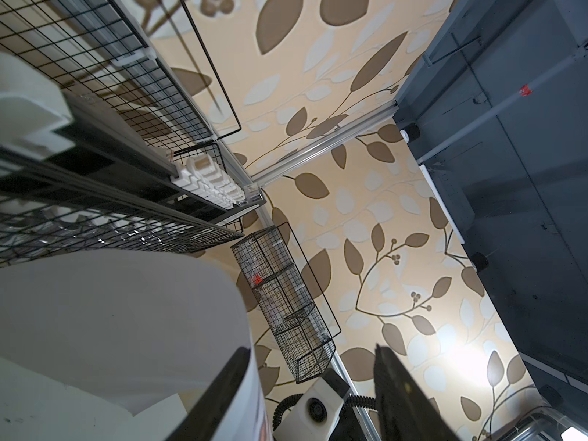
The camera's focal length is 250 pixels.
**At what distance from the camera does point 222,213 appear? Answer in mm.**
309

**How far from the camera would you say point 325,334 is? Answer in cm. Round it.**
72

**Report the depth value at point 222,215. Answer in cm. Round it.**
31

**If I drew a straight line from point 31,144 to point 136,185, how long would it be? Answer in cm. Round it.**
7

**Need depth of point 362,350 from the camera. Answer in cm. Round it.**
75

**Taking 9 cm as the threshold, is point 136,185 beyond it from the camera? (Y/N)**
Y

